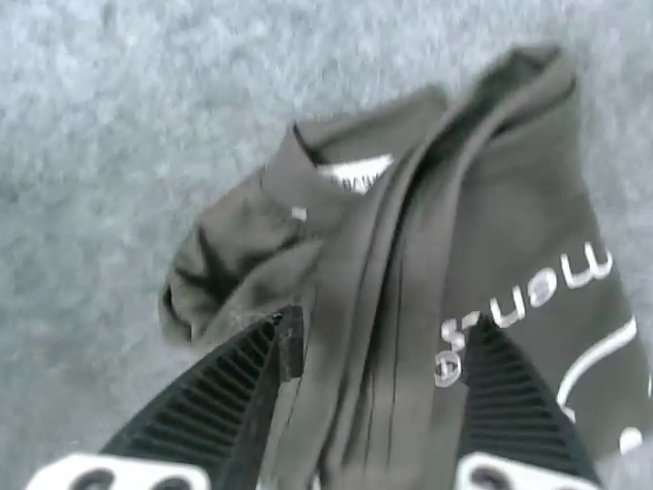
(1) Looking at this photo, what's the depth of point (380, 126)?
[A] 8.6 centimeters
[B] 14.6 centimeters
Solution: B
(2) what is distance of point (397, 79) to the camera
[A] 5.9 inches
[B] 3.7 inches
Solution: A
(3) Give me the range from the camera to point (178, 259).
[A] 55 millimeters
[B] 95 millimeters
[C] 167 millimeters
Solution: C
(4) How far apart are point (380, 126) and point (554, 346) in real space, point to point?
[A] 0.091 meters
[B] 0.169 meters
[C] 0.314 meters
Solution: A
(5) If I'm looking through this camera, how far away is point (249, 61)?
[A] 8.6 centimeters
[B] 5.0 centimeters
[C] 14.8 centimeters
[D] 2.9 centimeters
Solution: C
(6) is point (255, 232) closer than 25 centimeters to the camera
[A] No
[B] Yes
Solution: B
